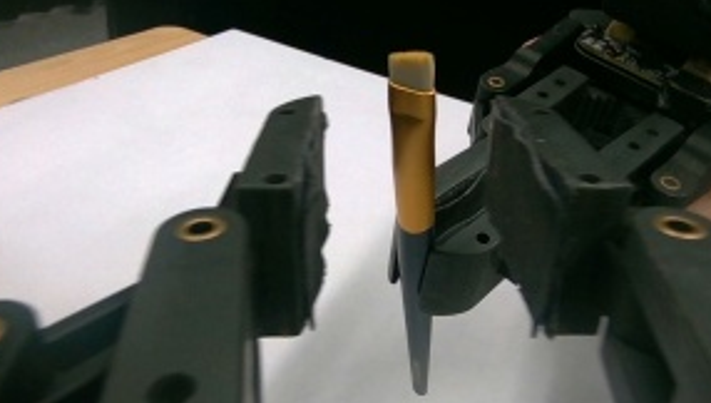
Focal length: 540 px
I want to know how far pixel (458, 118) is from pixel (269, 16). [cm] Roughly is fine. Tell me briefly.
Measured in 3D, the distance from pixel (458, 118) to pixel (269, 16) is 86 centimetres.
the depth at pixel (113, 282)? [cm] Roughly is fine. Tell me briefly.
The estimated depth of pixel (113, 282) from the camera is 29 centimetres.
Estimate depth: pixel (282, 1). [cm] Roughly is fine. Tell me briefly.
Pixel (282, 1) appears at a camera distance of 120 centimetres.
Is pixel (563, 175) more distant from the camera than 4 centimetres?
Yes
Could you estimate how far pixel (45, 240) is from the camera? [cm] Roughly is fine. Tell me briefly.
Along the camera's viewing axis, pixel (45, 240) is 31 centimetres out.
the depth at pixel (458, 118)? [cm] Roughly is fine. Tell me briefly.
From where the picture was taken, pixel (458, 118) is about 51 centimetres away.
